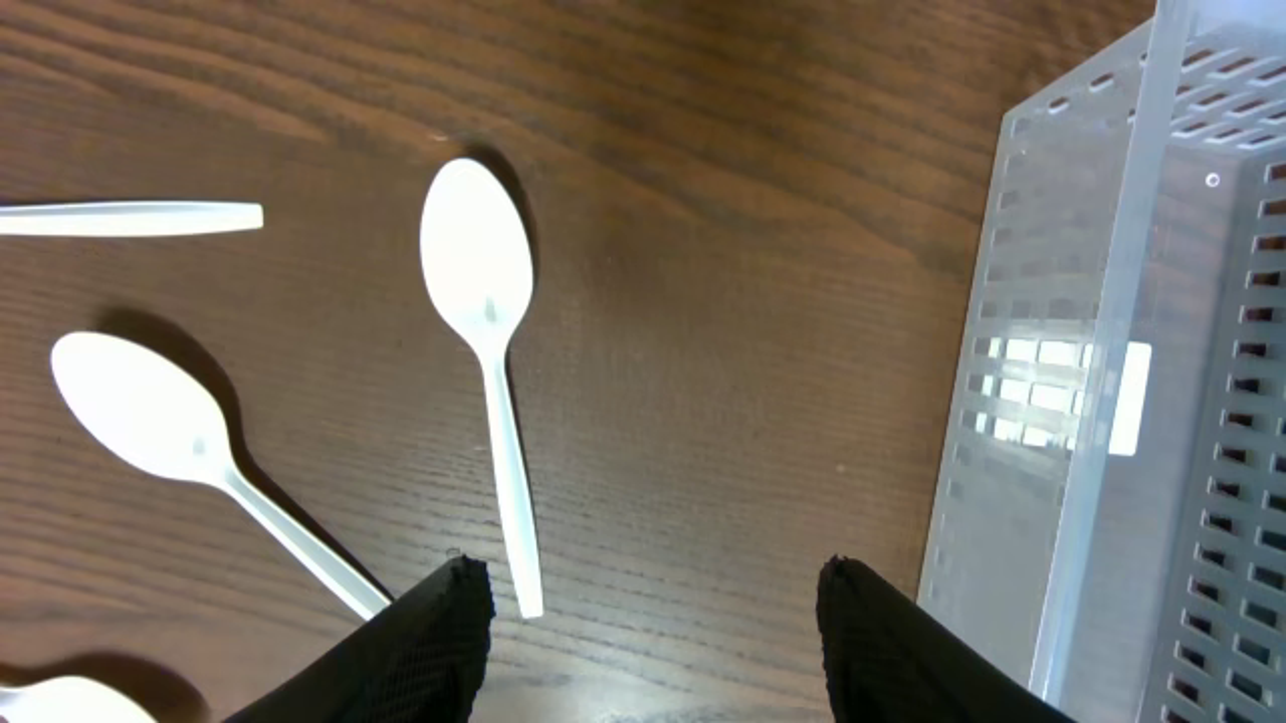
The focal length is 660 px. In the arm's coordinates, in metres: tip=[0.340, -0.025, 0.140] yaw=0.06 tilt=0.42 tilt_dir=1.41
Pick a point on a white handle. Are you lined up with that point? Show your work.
White handle: pixel (113, 219)
Spot straight below the gripper: (608, 432)
Gap right in the picture ≈ -0.174 m
Gap up in the picture ≈ 0.075 m
Picture right, in the arm's axes = (cos(yaw), sin(yaw)) = (cos(0.06), sin(0.06)) = (0.998, 0.060)
Picture up, in the arm's axes = (-sin(yaw), cos(yaw)) = (-0.060, 0.998)
Move = gap right · picture right + gap up · picture up = -0.174 · (0.998, 0.060) + 0.075 · (-0.060, 0.998) = (-0.178, 0.064) m
Target = tip + move = (0.340, -0.025) + (-0.178, 0.064) = (0.162, 0.039) m
Distance to move = √((-0.178)² + 0.064²) = 0.189 m
Lined up (within 0.02 m)? 0.189 ≥ 0.02, so no
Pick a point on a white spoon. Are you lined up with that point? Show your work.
White spoon: pixel (475, 254)
Spot straight below the gripper: (608, 432)
Gap right in the picture ≈ -0.048 m
Gap up in the picture ≈ 0.065 m
Picture right, in the arm's axes = (cos(yaw), sin(yaw)) = (cos(0.06), sin(0.06)) = (0.998, 0.060)
Picture up, in the arm's axes = (-sin(yaw), cos(yaw)) = (-0.060, 0.998)
Move = gap right · picture right + gap up · picture up = -0.048 · (0.998, 0.060) + 0.065 · (-0.060, 0.998) = (-0.052, 0.062) m
Target = tip + move = (0.340, -0.025) + (-0.052, 0.062) = (0.288, 0.037) m
Distance to move = √((-0.052)² + 0.062²) = 0.081 m
Lined up (within 0.02 m)? 0.081 ≥ 0.02, so no
